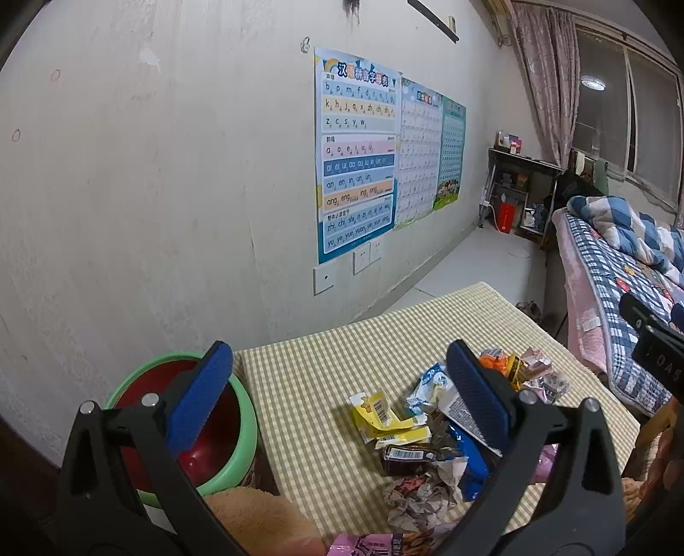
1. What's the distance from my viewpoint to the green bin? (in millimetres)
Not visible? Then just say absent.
Roughly 247 mm.
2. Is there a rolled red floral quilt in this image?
No.
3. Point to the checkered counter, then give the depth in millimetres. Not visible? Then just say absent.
(324, 355), 396 mm
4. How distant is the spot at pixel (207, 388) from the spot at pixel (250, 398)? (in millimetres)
Roughly 283 mm.
